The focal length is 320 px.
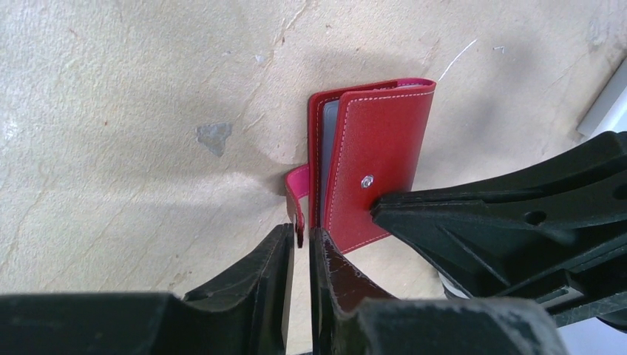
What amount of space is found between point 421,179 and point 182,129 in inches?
7.09

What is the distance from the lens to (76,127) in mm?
121

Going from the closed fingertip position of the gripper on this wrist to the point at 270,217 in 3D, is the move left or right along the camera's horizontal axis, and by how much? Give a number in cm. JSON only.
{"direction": "left", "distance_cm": 2.1}

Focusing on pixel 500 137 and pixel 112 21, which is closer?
pixel 112 21

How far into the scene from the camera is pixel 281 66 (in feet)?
0.49

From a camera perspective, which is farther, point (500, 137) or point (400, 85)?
point (500, 137)

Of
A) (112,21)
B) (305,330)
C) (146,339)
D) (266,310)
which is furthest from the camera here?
(305,330)

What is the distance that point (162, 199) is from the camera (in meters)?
0.15

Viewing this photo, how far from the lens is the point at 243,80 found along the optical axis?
145 mm

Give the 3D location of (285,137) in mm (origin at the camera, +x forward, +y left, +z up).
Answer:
(170, 18, 23)

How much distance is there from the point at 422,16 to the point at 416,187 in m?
0.12

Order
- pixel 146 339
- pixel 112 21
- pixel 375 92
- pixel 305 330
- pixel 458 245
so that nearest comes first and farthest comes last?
1. pixel 146 339
2. pixel 112 21
3. pixel 375 92
4. pixel 458 245
5. pixel 305 330

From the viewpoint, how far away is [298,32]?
0.15 meters

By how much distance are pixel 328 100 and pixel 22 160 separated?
13.0 centimetres

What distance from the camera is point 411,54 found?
0.610 ft

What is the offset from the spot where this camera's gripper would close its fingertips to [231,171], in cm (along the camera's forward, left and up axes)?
(1.5, 3.7, 2.9)

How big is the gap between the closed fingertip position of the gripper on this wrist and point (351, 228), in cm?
5.6

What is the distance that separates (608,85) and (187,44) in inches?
16.59

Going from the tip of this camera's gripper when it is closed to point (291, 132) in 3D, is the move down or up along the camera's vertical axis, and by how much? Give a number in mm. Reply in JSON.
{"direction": "up", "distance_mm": 50}

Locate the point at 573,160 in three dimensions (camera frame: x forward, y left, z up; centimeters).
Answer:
(15.5, -12.6, 1.0)

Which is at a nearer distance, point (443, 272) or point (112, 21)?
point (112, 21)

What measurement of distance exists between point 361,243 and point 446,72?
0.13 m

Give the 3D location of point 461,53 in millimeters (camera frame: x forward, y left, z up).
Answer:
(206, -93, 83)

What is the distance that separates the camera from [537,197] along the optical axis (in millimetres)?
160

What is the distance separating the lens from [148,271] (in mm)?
167

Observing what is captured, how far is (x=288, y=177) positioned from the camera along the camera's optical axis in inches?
7.03

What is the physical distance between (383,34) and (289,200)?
104mm
